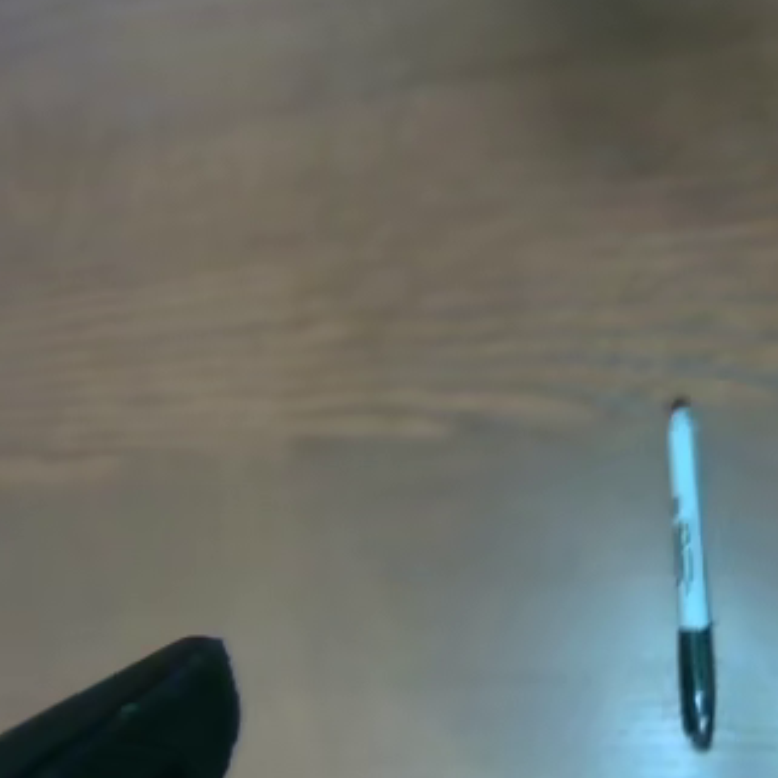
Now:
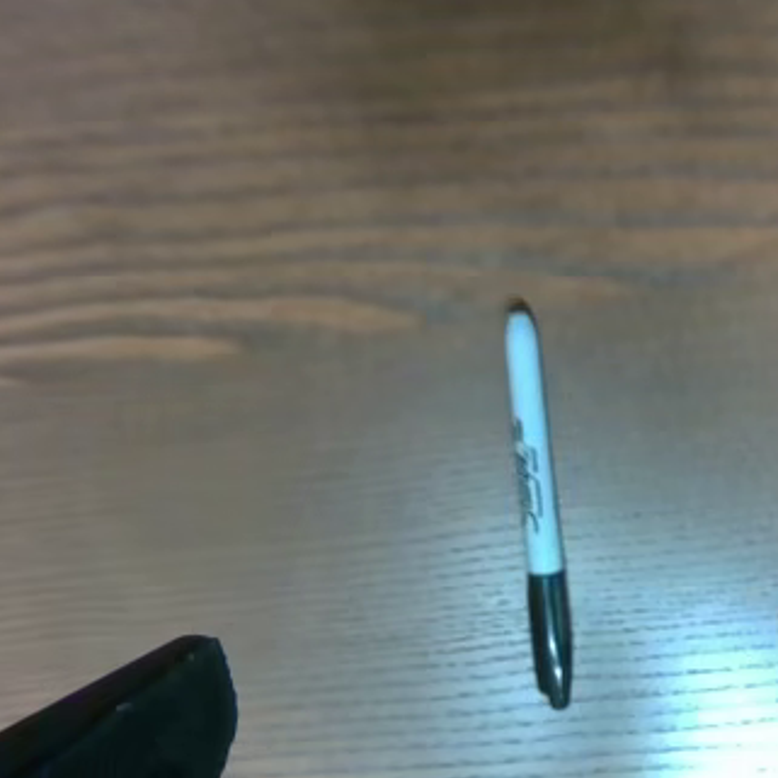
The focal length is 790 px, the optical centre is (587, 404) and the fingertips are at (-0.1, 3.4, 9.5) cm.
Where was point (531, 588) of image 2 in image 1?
[681, 643]
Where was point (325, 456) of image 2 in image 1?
[518, 520]
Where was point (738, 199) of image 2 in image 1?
out of view
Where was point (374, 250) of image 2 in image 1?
[563, 355]
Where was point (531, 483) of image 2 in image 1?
[685, 551]
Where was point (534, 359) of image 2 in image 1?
[692, 447]
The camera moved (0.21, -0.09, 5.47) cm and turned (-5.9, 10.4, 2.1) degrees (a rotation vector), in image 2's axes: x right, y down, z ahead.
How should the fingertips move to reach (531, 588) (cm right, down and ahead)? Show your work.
Same point in image 1: (681, 643)
Lens distortion: small
Corrected for the turn = (681, 643) rotated by (5.9, -10.4, -2.1) degrees = (543, 554)
Shift in y = 554 - 588 = -34 px
Pixels from centre = 554 - 404 = 150 px
Depth = (focal length * move down - pixels from centre * move ahead) / shift = (790 * (-0.09) - 150 * 5.47) / (-34) = (-71.1 - 820.5) / (-34) = -891.6 / (-34) = 26.2 cm
Right of the camera = (x - centre x) * depth / focal length = (531 - 587) * 26.2 / 790 = -1.9 cm
Down from the camera = (y - centre y) * depth / focal length = (588 - 404) * 26.2 / 790 = 6.1 cm
From the fingertips = (right, down, depth) - fingertips = (-1.9, 6.1, 26.2) - (-0.1, 3.4, 9.5) = (-1.8, 2.7, 16.7) cm
Would the fingertips close on that exact spot? no
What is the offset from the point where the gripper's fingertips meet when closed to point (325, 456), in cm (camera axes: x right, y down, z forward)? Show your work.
Same point in image 1: (518, 520)
Lens distortion: small
Corrected for the turn = (518, 520) rotated by (5.9, -10.4, -2.1) degrees = (374, 445)
Shift in x = 374 - 325 = 49 px
Pixels from centre = 374 - 587 = -213 px
Depth = (focal length * move right - pixels from centre * move ahead) / shift = (790 * 0.21 - (-213) * 5.47) / 49 = (165.9 - (-1165.11)) / 49 = 1331.01 / 49 = 27.2 cm
Right of the camera = (x - centre x) * depth / focal length = (325 - 587) * 27.2 / 790 = -9.0 cm
Down from the camera = (y - centre y) * depth / focal length = (456 - 404) * 27.2 / 790 = 1.8 cm
From the fingertips = (right, down, depth) - fingertips = (-9.0, 1.8, 27.2) - (-0.1, 3.4, 9.5) = (-8.9, -1.6, 17.7) cm
Would the fingertips close on that exact spot? no
